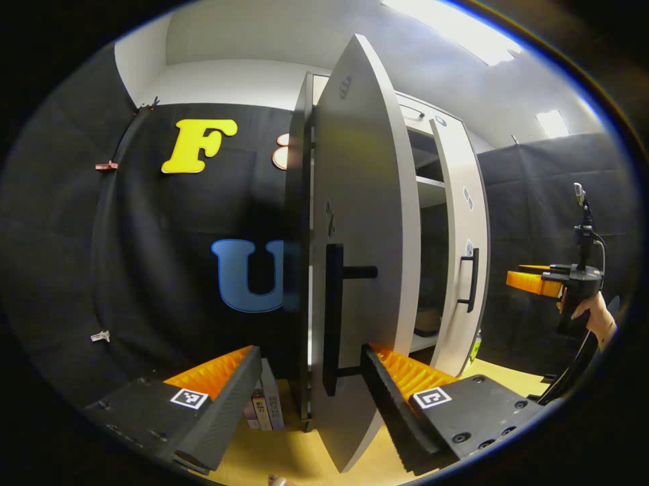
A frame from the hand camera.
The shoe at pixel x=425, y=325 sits 50.3 centimeters from the camera.
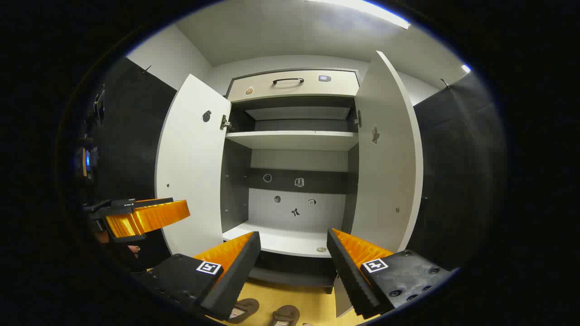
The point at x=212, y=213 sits 42.6 centimeters from the camera.
